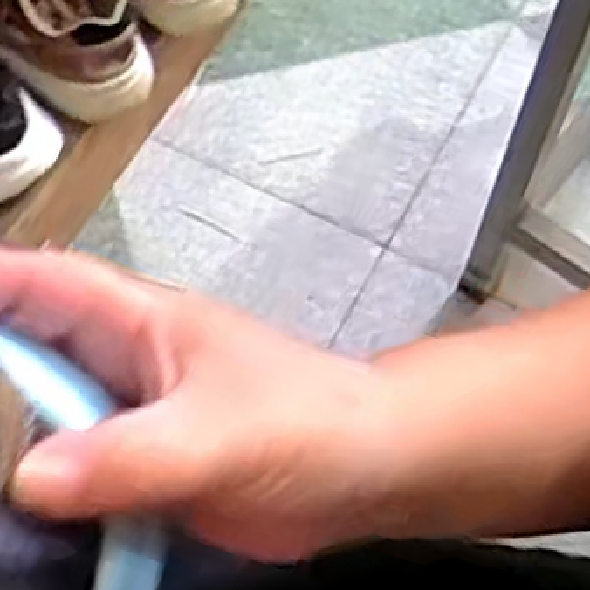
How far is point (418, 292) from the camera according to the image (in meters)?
0.972

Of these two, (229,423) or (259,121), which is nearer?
(229,423)

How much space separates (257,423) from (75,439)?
46 mm

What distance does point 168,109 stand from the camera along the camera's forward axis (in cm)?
104.6

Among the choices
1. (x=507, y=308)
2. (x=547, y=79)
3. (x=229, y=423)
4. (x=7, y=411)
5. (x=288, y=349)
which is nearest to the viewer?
(x=7, y=411)

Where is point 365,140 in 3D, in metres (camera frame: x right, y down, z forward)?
(0.066, -0.143, 1.033)

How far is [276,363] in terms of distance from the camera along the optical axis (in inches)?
11.80

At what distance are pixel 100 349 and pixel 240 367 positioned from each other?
0.037 meters

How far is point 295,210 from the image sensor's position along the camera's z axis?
3.269 feet

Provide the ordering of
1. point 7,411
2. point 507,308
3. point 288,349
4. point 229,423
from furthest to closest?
point 507,308 > point 288,349 > point 229,423 > point 7,411

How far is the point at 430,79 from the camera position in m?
1.075

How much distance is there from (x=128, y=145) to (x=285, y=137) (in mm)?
154

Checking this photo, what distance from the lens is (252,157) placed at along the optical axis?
1.031 m

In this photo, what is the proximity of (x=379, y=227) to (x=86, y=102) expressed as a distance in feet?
0.914

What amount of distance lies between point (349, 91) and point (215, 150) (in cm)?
14.0

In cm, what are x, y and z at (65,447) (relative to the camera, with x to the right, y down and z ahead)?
(-5.0, 3.3, 25.1)

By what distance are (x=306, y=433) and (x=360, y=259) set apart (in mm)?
705

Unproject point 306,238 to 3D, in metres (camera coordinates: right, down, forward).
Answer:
(0.010, -0.050, 0.984)

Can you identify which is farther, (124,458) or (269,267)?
(269,267)

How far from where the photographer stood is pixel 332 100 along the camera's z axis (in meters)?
1.047

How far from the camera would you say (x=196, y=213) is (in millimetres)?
995

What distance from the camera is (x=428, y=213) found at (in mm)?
1012

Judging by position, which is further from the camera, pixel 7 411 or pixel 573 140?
pixel 573 140
